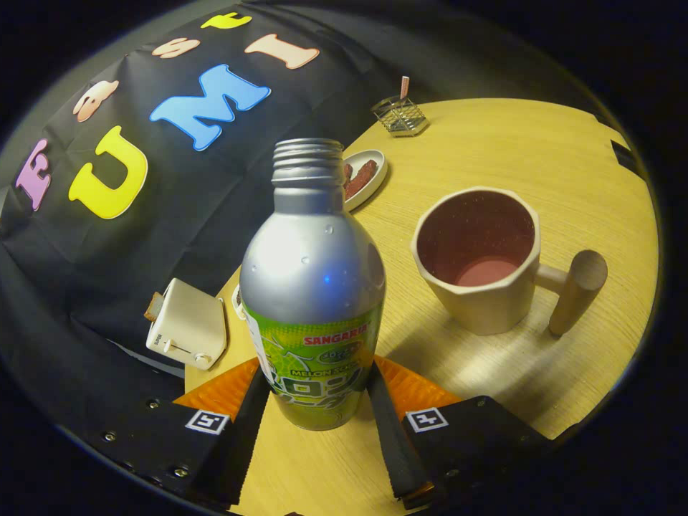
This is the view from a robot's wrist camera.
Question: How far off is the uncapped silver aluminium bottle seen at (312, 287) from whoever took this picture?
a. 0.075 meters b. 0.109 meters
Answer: a

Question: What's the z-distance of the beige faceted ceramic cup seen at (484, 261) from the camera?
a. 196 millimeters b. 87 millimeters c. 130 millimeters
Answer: a

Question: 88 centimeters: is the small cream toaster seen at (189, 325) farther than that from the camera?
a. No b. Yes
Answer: a

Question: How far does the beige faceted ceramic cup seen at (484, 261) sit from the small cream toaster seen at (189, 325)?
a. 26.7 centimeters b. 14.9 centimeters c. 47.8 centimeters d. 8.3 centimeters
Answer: c

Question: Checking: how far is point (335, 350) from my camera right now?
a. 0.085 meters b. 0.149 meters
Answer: a

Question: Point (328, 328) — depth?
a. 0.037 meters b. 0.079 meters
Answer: b

